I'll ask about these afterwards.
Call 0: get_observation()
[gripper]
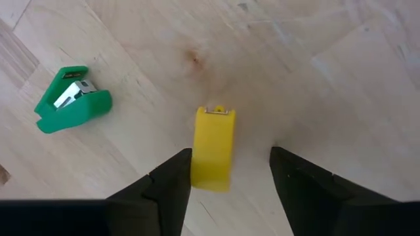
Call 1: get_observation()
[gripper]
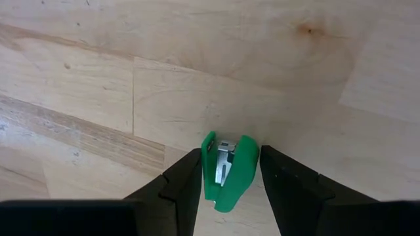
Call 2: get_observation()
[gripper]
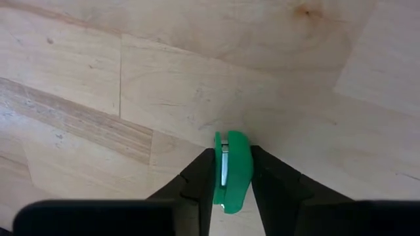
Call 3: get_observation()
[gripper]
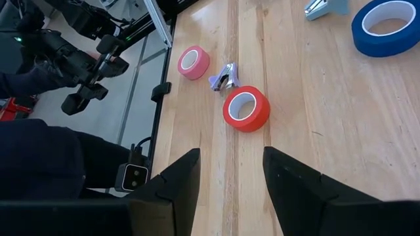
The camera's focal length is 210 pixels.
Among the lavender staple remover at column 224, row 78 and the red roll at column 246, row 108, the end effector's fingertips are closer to the red roll.
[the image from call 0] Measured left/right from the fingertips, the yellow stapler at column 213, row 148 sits 0.4 in to the left.
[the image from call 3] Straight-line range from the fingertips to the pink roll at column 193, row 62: 12.6 in.
